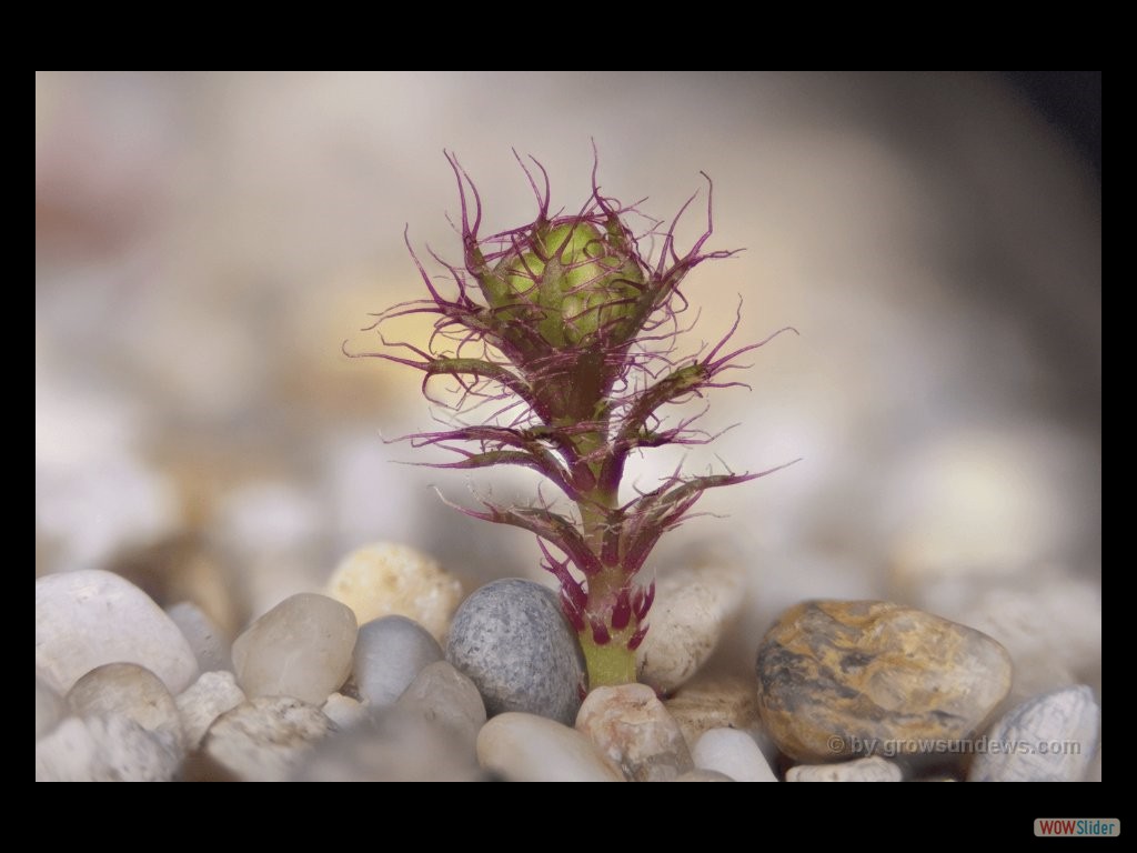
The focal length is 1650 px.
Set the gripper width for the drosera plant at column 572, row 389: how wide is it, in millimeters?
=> 15 mm
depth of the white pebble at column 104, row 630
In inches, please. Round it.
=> I'd estimate 3 in.
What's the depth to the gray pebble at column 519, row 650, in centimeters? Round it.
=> I'd say 6 cm.
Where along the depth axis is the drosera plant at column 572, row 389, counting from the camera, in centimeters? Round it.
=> Around 6 cm.
